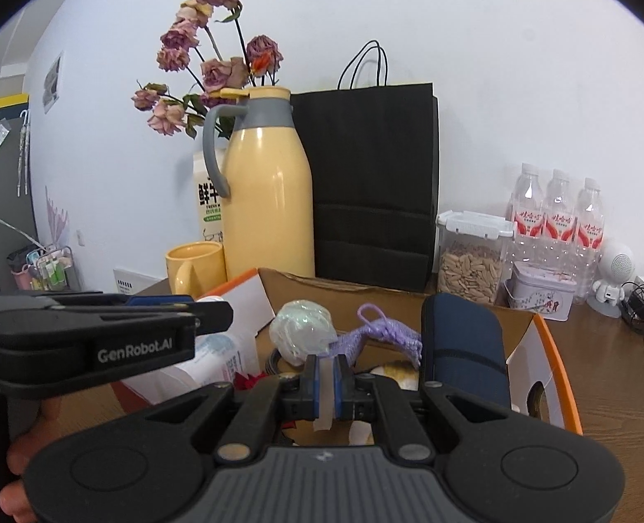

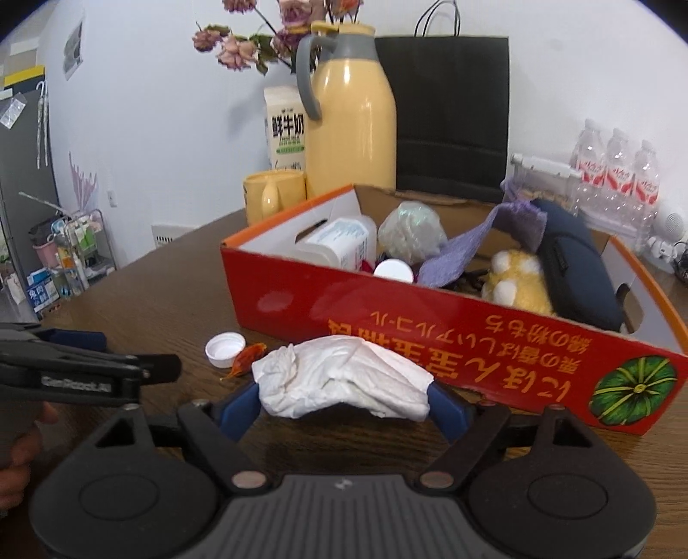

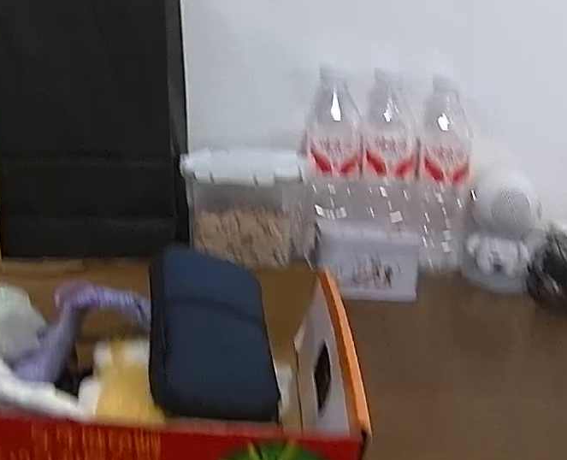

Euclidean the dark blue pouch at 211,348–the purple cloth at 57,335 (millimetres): 95
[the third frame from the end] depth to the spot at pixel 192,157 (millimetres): 759
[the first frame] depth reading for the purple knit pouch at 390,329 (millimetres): 174
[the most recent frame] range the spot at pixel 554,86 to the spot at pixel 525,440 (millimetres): 489
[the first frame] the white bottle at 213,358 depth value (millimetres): 214
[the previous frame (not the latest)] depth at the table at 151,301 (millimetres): 294
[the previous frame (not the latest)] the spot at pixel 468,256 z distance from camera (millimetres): 232
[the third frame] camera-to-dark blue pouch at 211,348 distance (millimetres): 328
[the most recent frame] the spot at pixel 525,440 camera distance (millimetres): 394
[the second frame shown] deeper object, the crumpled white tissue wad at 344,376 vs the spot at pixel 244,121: spot at pixel 244,121
